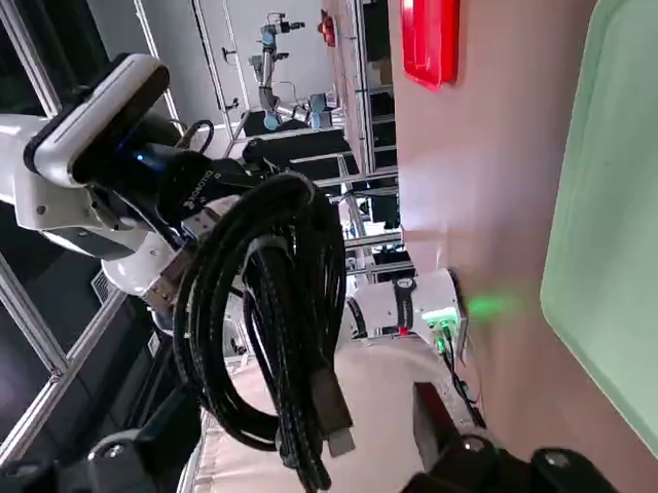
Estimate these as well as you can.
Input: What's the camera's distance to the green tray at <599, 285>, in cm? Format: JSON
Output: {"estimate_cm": 42.0}
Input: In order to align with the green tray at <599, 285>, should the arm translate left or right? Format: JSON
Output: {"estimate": "right"}
